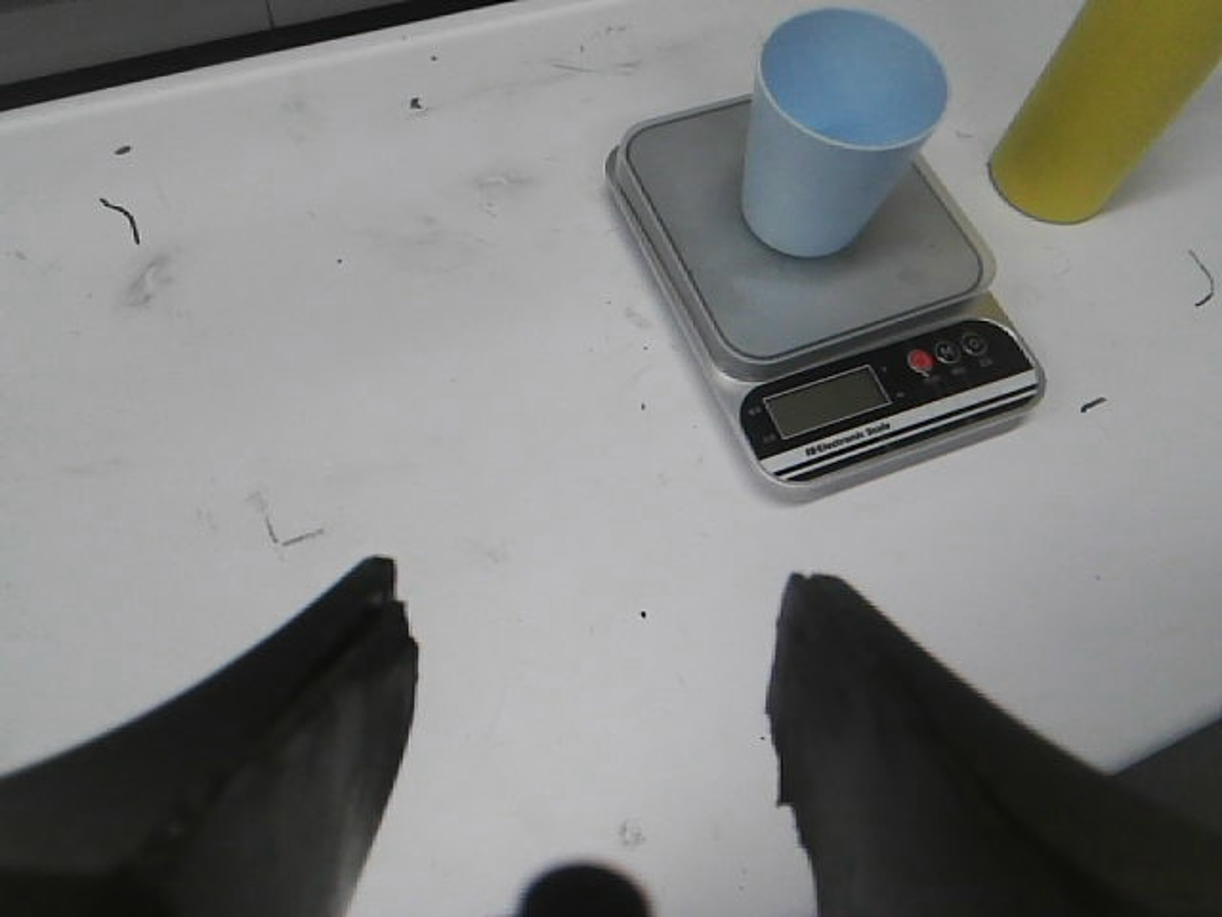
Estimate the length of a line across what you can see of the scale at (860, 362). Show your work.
True span ≈ 14.7 cm
Opposite edges: (689, 343), (957, 209)
Span in pixels = √((957 - 689)² + (343 - 209)²) = 300 px
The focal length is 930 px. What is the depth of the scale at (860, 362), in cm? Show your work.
Distance from the camera = focal length × true span / span in pixels = 930 × 14.7 / 300 = 45.6 cm
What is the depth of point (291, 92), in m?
0.503
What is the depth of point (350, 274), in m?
0.450
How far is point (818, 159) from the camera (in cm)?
36.0
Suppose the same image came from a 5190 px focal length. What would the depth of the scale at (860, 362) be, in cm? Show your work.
Distance from the camera = focal length × true span / span in pixels = 5190 × 14.7 / 300 = 254.3 cm
